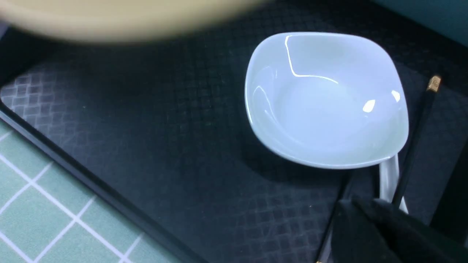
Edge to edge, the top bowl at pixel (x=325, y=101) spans 13.2 centimeters.
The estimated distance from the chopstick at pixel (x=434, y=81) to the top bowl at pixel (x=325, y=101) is 10.3 centimeters.
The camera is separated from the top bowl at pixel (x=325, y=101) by 29.9 centimeters.
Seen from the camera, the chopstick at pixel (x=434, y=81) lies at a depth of 30.5 centimeters.
